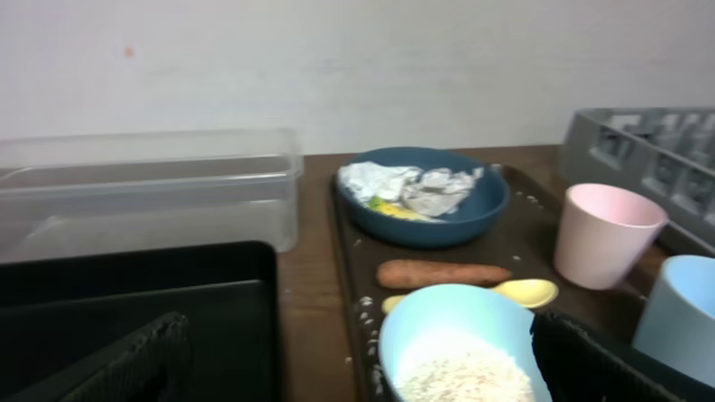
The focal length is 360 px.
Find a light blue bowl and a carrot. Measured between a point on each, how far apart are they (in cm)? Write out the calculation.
Light blue bowl: at (445, 312), depth ≈ 28.0 cm
Carrot: at (403, 274), depth ≈ 33.1 cm
Offset in the image plane ≈ 3.2 cm
Depth offset = 33.1 - 28.0 = 5.1 cm
Straight-line distance = √(offset in the image plane² + depth offset²) = √(3.2² + 5.1²) = 6.0 cm
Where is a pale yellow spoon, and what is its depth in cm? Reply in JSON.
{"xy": [532, 292], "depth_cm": 33.1}
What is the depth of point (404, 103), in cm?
60.7
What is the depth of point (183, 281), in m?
0.336
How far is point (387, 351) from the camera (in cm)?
24.6
